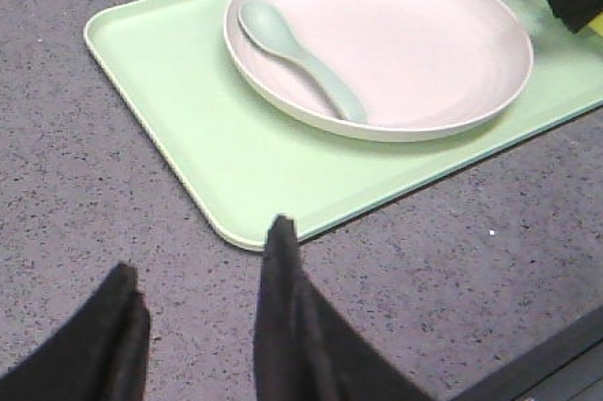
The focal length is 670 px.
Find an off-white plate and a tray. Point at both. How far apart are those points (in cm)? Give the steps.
Off-white plate: at (433, 52), depth: about 52.2 cm
Tray: at (250, 164), depth: about 43.7 cm
Offset in the image plane: about 17.0 cm
Depth offset = 52.2 - 43.7 = 8.5 cm
Distance = sqrt(offset in the image plane^2 + depth offset^2) = sqrt(17.0^2 + 8.5^2) = 19.0 cm
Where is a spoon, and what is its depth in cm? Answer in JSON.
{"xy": [262, 22], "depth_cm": 52.1}
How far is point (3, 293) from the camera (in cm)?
37.0
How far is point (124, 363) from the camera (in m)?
0.098
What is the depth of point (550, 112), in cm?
47.6
